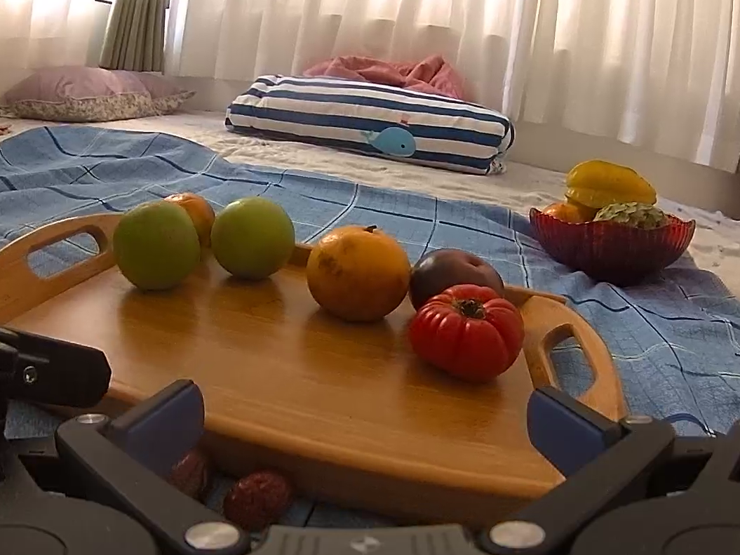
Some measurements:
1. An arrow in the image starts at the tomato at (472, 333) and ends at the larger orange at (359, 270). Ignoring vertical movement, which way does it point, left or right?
left
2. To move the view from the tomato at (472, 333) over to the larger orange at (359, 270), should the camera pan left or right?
left
